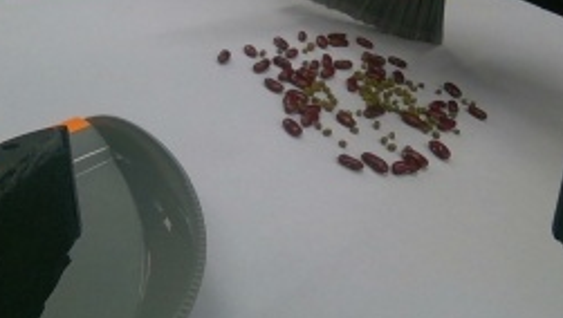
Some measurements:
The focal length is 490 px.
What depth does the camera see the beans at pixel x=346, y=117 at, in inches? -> 12.4 in
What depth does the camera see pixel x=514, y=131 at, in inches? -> 13.7 in
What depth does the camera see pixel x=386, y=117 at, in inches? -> 13.0 in
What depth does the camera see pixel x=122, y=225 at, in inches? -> 8.5 in
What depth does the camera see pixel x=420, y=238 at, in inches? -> 9.8 in
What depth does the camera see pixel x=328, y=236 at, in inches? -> 9.4 in
